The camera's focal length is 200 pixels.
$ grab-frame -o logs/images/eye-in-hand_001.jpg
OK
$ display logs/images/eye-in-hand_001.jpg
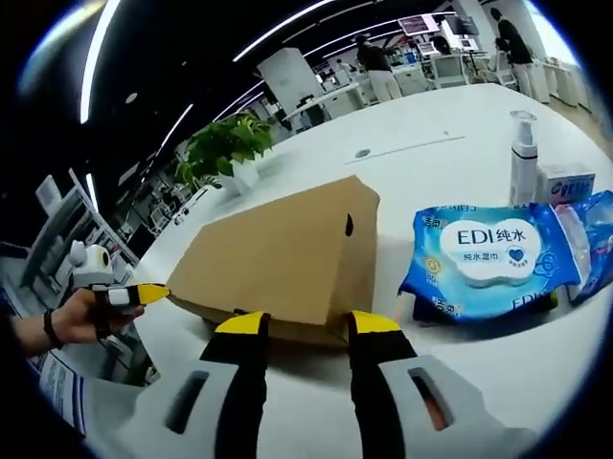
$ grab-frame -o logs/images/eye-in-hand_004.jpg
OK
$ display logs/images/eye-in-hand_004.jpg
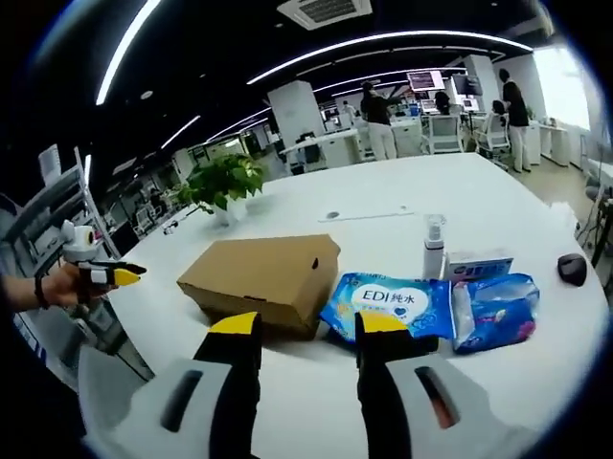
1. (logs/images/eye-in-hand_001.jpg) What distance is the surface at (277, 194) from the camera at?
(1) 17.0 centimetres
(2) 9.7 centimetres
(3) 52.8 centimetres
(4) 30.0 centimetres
3
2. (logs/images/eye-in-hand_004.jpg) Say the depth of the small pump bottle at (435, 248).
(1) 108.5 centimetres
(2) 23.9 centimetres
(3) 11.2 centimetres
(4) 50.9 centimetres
2
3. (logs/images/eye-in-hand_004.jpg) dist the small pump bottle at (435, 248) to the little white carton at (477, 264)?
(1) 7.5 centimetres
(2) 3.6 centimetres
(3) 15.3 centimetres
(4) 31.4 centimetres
1
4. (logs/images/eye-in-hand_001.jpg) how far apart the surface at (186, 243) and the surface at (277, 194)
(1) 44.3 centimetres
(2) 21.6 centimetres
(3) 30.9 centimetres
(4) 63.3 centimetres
1
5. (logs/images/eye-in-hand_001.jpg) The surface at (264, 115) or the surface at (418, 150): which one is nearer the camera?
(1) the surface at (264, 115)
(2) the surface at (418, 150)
2
